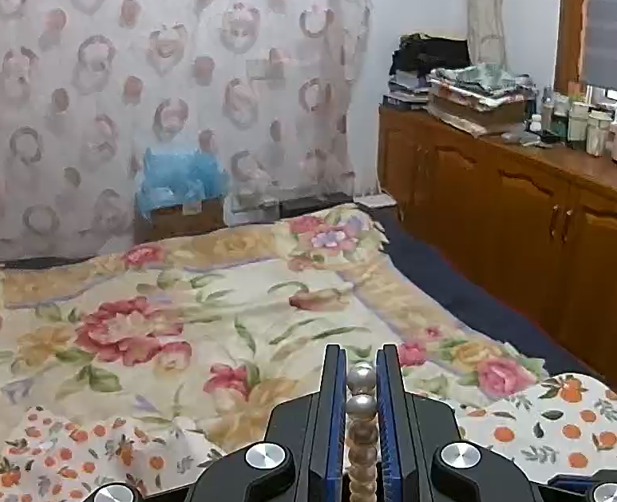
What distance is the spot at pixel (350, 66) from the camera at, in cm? 211.7 centimetres.
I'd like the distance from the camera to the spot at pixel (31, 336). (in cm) 103.8 centimetres.
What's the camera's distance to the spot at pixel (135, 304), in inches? 46.3 inches.
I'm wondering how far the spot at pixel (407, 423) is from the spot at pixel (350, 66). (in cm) 221.2 centimetres.
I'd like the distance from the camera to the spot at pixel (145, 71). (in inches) 72.2 inches.
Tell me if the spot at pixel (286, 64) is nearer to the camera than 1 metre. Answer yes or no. No.
